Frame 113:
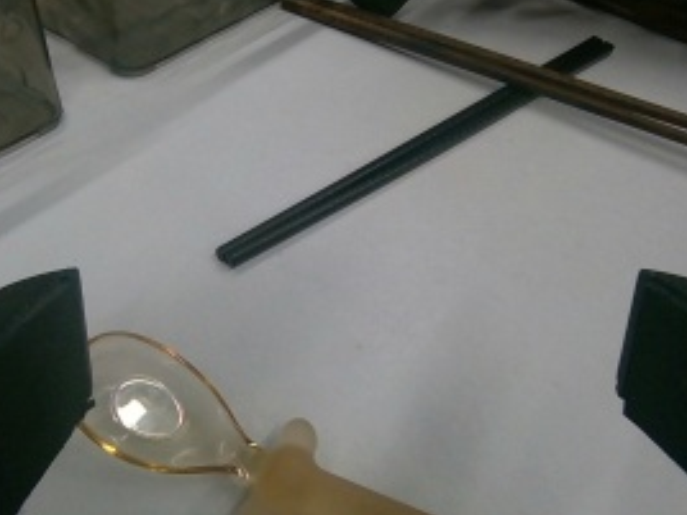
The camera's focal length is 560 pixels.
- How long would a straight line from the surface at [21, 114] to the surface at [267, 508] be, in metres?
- 0.153 m.
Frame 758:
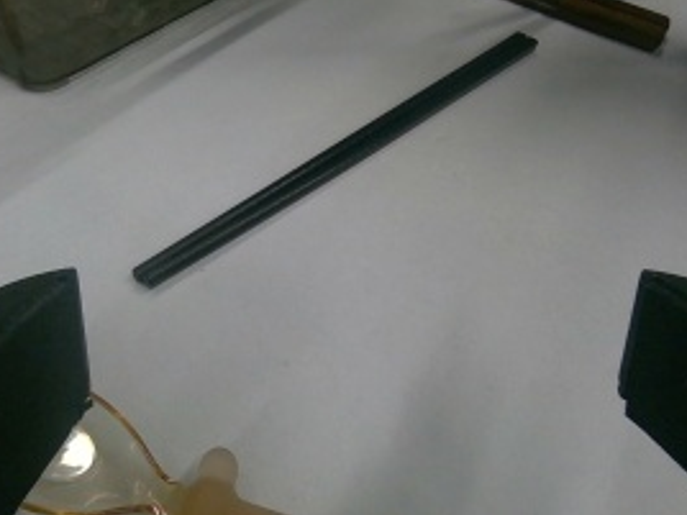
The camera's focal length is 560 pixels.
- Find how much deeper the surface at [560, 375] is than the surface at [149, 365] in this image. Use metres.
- 0.022 m.
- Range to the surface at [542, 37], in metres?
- 0.309 m.
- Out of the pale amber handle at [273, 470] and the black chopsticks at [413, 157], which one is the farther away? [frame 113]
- The black chopsticks.
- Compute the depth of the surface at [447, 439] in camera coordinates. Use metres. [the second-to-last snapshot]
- 0.149 m.
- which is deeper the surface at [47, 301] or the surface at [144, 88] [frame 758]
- The surface at [144, 88].
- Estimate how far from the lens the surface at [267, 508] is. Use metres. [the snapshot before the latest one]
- 0.124 m.
